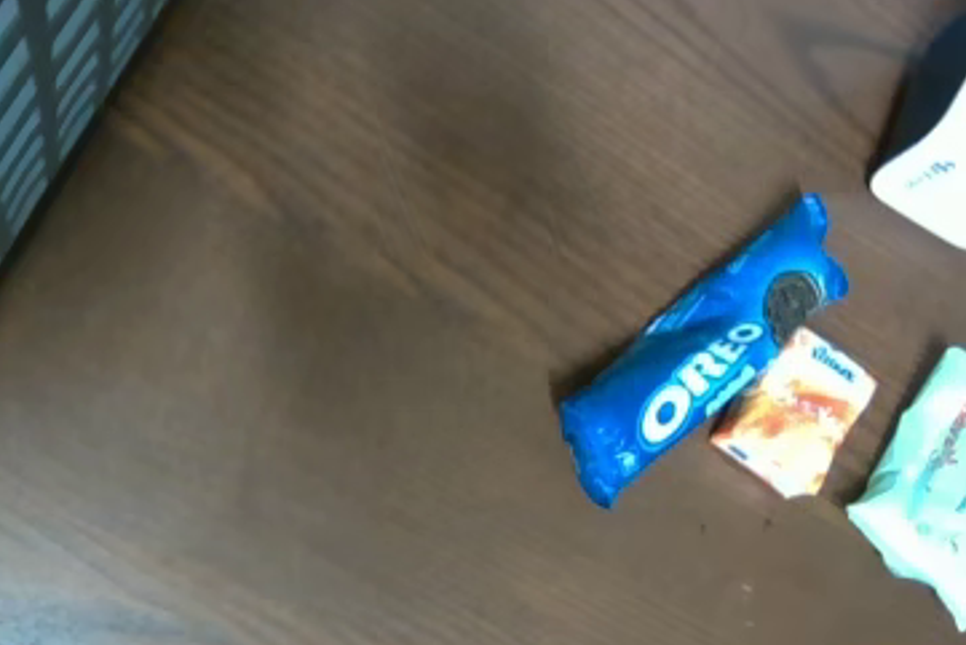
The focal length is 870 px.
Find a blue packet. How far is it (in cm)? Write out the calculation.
Pixel: (707, 343)
Opposite edges: (669, 306), (741, 389)
Apparent span = sqrt((741 - 669)^2 + (389 - 306)^2) = 110 px
True span ≈ 5.6 cm
Depth = focal length * true span / apparent span = 870 * 5.6 / 110 = 44.3 cm
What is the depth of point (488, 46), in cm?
44.5
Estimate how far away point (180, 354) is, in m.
0.390
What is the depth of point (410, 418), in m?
0.411
